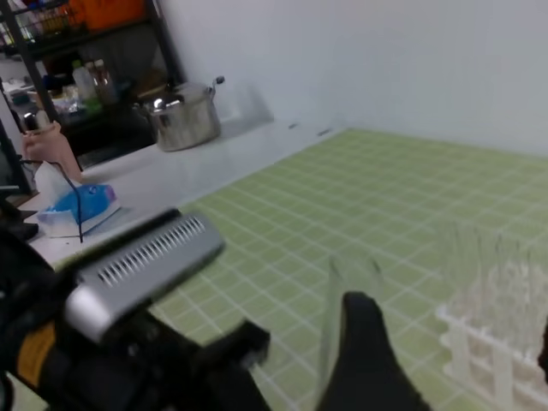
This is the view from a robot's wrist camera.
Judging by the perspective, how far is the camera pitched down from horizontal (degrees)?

22

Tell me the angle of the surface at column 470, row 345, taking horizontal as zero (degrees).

89

